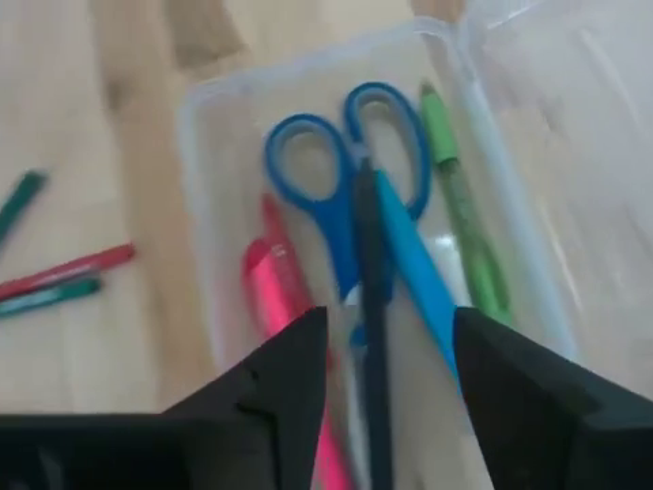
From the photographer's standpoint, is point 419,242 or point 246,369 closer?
point 246,369

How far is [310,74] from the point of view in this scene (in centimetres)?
23.2

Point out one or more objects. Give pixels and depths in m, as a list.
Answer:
- black pen [369, 274]: 0.189 m
- green pen [464, 204]: 0.197 m
- pink marker [274, 278]: 0.198 m
- blue pen [410, 274]: 0.182 m

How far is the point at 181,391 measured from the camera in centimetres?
20.5

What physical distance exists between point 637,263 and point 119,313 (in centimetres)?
23.9

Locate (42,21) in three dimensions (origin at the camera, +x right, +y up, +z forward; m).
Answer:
(-0.170, 0.135, 0.274)

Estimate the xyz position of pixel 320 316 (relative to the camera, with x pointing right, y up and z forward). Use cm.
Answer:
(-0.1, -1.6, 10.0)

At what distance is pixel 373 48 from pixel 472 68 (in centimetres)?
5.2

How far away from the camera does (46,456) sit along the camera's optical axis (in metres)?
0.037

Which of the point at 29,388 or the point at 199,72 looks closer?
the point at 29,388

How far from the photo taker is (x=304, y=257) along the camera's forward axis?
0.208m

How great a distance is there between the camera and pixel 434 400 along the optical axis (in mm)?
183

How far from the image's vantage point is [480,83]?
0.214m

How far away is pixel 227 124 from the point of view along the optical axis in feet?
0.766

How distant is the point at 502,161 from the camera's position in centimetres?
20.3

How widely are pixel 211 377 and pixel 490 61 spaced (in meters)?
0.203

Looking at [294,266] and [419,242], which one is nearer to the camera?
[419,242]

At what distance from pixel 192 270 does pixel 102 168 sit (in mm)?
79
